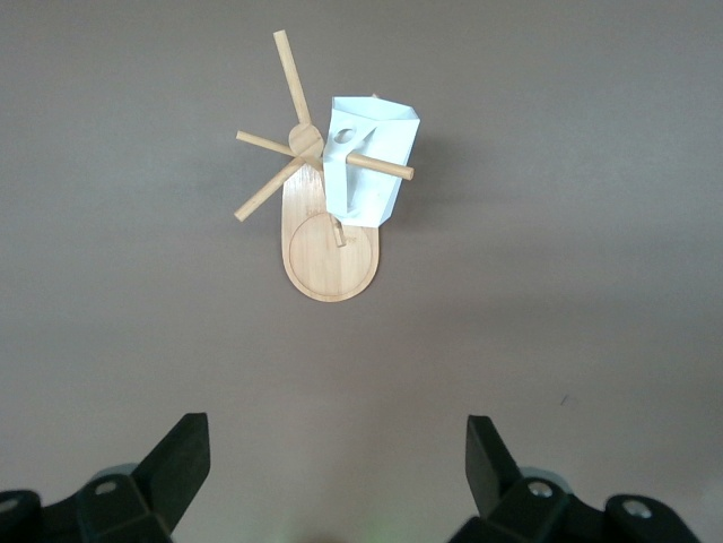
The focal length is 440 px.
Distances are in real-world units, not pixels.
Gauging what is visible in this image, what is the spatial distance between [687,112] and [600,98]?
0.125 metres

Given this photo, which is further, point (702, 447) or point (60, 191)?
point (702, 447)

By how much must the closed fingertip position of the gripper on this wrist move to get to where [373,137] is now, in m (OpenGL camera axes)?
(0.017, 0.180, -0.207)

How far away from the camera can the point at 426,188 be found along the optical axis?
2.045ft

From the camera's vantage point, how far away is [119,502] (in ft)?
0.324

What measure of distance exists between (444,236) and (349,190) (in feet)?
0.908

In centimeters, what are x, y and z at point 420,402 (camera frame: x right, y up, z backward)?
(8.6, -19.4, -67.5)

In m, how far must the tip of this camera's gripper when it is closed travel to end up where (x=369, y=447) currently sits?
0.563

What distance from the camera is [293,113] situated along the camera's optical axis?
0.606 meters

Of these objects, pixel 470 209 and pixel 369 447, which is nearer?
pixel 470 209

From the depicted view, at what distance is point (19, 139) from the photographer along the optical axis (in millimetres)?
609

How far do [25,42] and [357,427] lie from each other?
28.15 inches

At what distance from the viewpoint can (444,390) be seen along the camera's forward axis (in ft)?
2.205

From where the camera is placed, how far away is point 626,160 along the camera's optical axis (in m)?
0.618

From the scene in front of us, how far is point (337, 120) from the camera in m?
0.376

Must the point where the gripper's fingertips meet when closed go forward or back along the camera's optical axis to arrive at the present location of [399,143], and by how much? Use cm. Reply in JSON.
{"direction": "forward", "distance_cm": 22.1}

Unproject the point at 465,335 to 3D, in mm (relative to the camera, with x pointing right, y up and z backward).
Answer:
(152, -89, -657)

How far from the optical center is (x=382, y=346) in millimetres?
660

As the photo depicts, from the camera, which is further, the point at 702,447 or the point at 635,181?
the point at 702,447

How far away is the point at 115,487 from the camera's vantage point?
0.104 metres

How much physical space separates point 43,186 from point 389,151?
1.758 ft

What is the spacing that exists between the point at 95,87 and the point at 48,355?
401 mm

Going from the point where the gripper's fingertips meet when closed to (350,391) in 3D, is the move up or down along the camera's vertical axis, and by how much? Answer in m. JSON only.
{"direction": "down", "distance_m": 0.115}

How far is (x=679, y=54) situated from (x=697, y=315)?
373 millimetres

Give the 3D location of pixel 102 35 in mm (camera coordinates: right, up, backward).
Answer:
(-356, 326, -588)
